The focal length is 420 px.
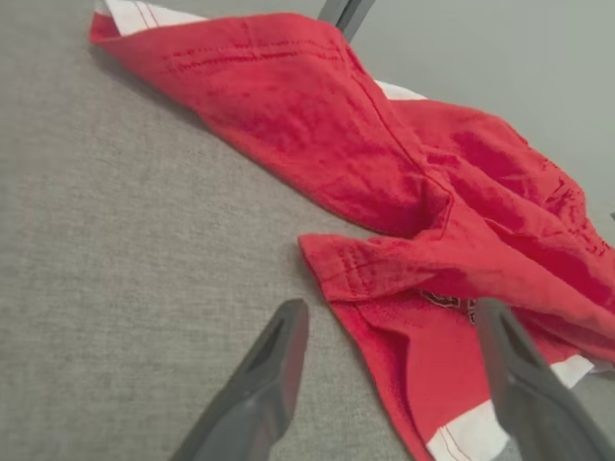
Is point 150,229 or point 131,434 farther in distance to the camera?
point 150,229

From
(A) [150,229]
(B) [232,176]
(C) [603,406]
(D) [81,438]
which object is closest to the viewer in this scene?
(D) [81,438]

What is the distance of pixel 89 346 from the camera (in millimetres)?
133

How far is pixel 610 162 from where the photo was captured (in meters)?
0.946

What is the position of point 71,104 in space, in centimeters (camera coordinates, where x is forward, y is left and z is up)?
(18.6, 9.0, 4.9)

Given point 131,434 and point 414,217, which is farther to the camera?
point 414,217

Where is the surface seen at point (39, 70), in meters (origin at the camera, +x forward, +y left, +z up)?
(0.191, 0.104, 0.063)

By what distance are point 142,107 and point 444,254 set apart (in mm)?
145

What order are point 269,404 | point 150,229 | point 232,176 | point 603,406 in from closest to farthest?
1. point 269,404
2. point 150,229
3. point 232,176
4. point 603,406

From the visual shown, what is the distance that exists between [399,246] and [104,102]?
0.135m

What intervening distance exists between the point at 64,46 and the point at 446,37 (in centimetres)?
62.1

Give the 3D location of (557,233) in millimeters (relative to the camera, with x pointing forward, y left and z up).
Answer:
(230, -148, -1)

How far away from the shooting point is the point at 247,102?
0.199 meters

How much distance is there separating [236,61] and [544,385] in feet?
0.583

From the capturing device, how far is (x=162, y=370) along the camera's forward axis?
0.449ft

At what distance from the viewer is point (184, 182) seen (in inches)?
7.28

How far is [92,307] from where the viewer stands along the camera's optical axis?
0.458 feet

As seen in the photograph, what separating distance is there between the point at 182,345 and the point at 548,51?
812 millimetres

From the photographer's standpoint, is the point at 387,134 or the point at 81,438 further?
the point at 387,134

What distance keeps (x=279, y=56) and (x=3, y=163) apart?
0.109 meters

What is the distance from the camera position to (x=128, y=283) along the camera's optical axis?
0.149 metres

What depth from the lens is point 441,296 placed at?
20.1cm

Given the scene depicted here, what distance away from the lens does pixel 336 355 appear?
6.51 inches
